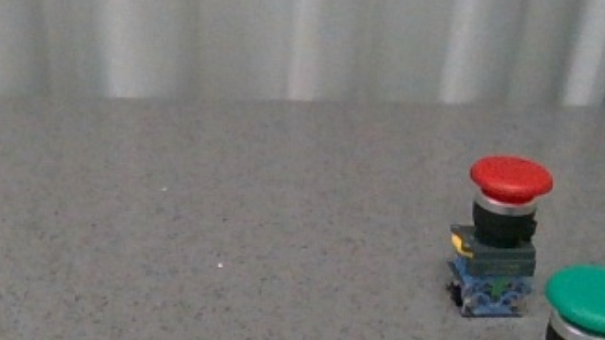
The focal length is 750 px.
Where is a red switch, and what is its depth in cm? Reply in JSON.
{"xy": [510, 178], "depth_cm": 35.3}
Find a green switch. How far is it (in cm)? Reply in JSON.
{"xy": [600, 303], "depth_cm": 26.5}
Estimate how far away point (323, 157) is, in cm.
56.5
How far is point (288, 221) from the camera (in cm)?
47.6
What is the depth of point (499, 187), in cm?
34.8
